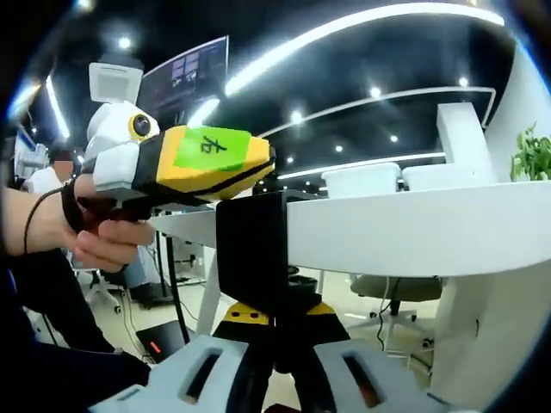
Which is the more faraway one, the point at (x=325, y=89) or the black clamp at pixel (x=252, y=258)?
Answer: The point at (x=325, y=89), it's more distant.
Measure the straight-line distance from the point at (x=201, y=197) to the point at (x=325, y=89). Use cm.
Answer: Roughly 325.4 cm in a straight line.
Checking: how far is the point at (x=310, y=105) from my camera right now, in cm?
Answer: Estimated at 301.1 cm.
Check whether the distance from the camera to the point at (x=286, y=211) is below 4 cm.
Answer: No.
